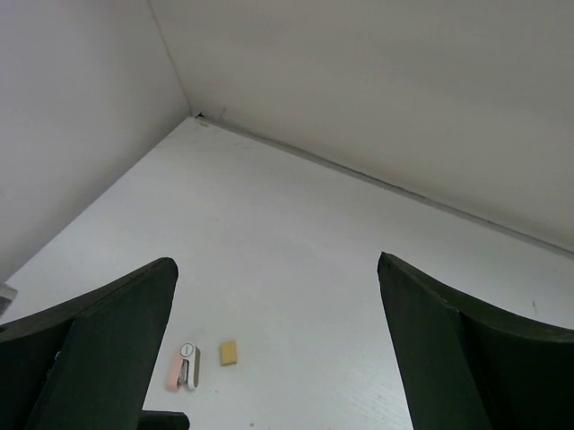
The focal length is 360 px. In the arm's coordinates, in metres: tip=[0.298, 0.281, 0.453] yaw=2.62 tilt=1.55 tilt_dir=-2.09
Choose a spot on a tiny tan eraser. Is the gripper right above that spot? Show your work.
Tiny tan eraser: pixel (228, 348)
Going straight down, the gripper lands at: (305, 427)
Gap right in the picture ≈ -0.115 m
Gap up in the picture ≈ 0.106 m
Picture right, in the arm's axes = (cos(yaw), sin(yaw)) = (cos(2.62), sin(2.62)) = (-0.867, 0.498)
Picture up, in the arm's axes = (-sin(yaw), cos(yaw)) = (-0.498, -0.867)
Move = gap right * picture right + gap up * picture up = -0.115 * (-0.867, 0.498) + 0.106 * (-0.498, -0.867) = (0.047, -0.149) m
New position = tip + move = (0.298, 0.281) + (0.047, -0.149) = (0.345, 0.132) m
Length of the move = sqrt(0.047^2 + (-0.149)^2) = 0.156 m
Lined up (within 0.02 m)? 0.156 >= 0.02, so no
